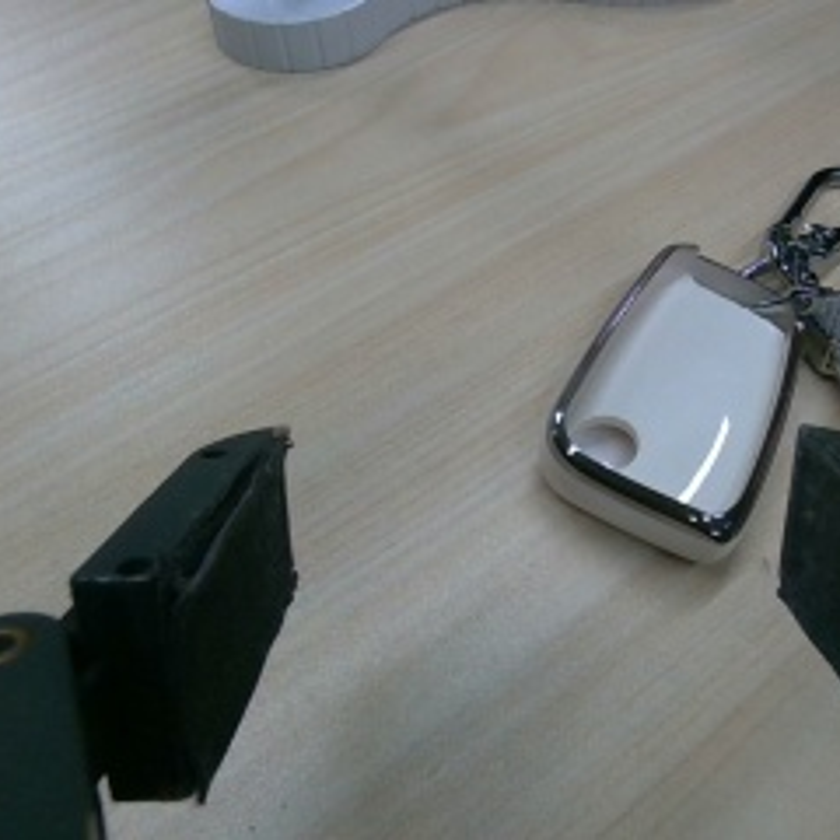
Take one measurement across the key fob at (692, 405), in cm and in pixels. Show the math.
Physical size ≈ 4.1 cm
Edges: (589, 354), (774, 446)
Apparent size = √((774 − 589)² + (446 − 354)²) = 207 px
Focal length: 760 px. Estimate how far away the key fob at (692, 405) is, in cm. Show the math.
Distance = focal length × physical size ÷ apparent size = 760 × 4.1 ÷ 207 = 15.1 cm
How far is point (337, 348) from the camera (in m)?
0.174
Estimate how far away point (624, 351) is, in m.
0.159
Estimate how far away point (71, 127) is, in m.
0.220
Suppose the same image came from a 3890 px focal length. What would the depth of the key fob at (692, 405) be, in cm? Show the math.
Distance = focal length × physical size ÷ apparent size = 3890 × 4.1 ÷ 207 = 77.0 cm
